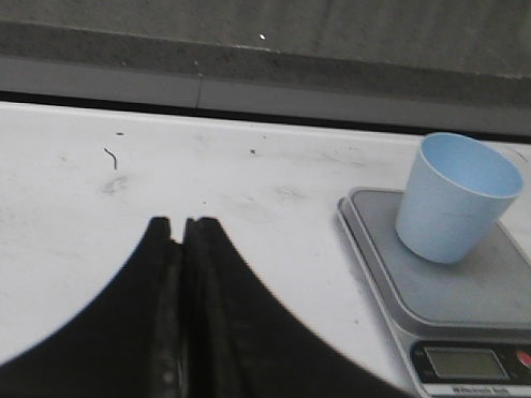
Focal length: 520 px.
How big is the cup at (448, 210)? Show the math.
Actual size ≈ 10.2 cm
Endpoints: (425, 257), (482, 144)
Size in the image = √((482 - 425)² + (257 - 144)²) = 127 px
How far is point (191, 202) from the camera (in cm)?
49.3
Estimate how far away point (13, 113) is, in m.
0.57
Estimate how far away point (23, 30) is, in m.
0.54
